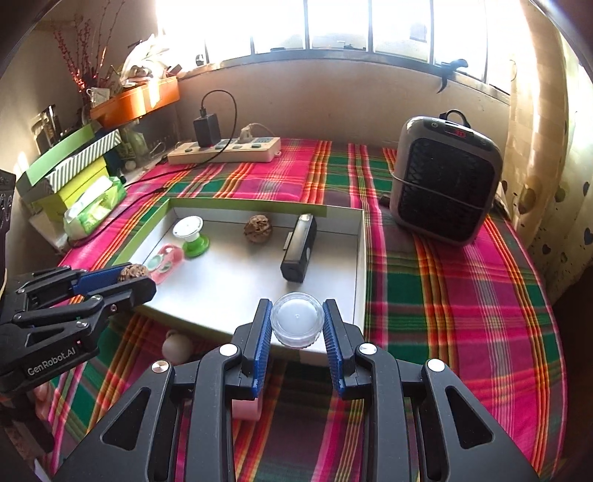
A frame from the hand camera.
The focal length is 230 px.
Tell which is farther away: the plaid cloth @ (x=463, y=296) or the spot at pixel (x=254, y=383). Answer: The plaid cloth @ (x=463, y=296)
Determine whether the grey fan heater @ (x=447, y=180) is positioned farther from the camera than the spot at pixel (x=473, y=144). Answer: Yes
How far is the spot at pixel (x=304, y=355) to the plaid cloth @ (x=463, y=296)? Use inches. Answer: 6.6 inches
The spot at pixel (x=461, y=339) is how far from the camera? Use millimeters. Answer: 148 millimeters
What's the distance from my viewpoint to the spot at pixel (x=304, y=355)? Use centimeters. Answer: 13.3 centimeters
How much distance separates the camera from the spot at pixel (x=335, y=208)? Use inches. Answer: 8.7 inches
